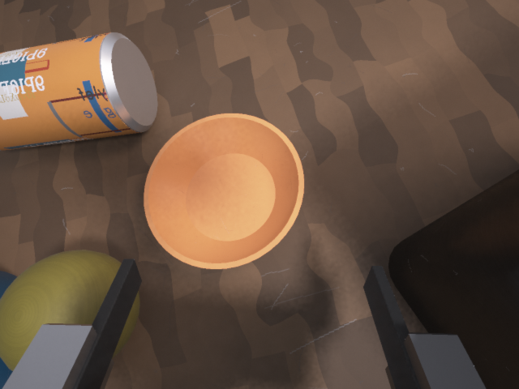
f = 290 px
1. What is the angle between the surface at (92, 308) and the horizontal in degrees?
50
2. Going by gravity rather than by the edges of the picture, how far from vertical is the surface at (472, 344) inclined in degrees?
0
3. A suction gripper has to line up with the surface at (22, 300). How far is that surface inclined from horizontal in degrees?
9
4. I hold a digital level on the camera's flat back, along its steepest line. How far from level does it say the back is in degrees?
21
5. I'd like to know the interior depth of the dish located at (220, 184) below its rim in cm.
2
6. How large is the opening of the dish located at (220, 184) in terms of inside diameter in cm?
10
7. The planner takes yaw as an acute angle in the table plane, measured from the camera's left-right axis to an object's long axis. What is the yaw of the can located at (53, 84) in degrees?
3
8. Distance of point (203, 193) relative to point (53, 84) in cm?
11
